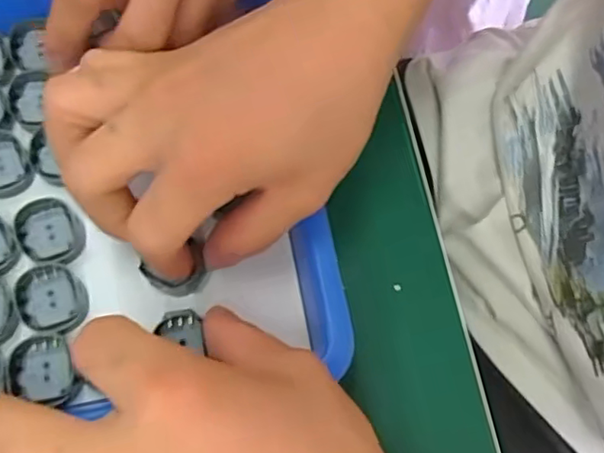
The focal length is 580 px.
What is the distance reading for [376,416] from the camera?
0.782 ft

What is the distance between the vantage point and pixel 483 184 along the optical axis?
35.3cm

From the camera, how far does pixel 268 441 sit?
0.15 metres

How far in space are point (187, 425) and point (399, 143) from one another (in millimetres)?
160

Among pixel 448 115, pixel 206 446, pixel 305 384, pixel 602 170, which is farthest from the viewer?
pixel 448 115

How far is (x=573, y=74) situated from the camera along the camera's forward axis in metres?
0.32

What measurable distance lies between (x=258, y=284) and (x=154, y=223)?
0.07 m

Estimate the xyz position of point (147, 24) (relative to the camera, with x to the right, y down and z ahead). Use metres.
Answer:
(-0.058, -0.076, 0.219)

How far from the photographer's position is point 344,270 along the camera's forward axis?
258 millimetres

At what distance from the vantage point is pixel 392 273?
0.26m

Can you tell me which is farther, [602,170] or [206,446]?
[602,170]

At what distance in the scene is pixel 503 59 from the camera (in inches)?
14.11

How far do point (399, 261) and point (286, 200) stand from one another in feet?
0.25

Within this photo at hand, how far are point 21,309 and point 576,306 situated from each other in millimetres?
260

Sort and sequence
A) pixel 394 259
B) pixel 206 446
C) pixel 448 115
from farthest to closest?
1. pixel 448 115
2. pixel 394 259
3. pixel 206 446

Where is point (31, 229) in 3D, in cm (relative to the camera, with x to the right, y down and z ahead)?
(-11.7, 0.1, 25.4)

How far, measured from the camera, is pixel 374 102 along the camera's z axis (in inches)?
8.22

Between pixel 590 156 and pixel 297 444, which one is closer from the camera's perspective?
pixel 297 444

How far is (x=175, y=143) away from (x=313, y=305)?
0.312 feet

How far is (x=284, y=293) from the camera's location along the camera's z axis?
0.25 meters

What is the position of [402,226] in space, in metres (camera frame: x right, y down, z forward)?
(0.046, 0.000, 0.263)

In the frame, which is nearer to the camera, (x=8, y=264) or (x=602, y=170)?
(x=8, y=264)

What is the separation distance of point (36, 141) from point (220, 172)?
12.8 centimetres
